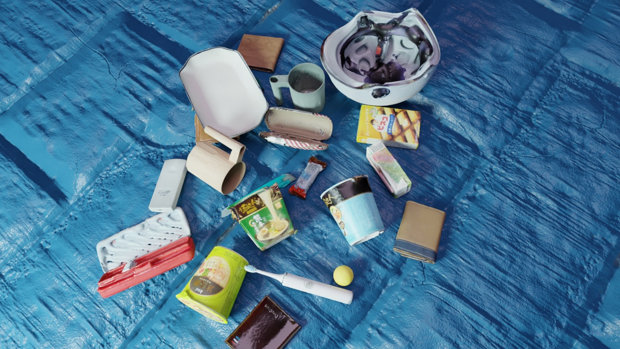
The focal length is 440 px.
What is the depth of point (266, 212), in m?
0.866
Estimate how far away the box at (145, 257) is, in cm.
93.0
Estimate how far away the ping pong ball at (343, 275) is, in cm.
89.4
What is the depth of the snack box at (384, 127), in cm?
102.4
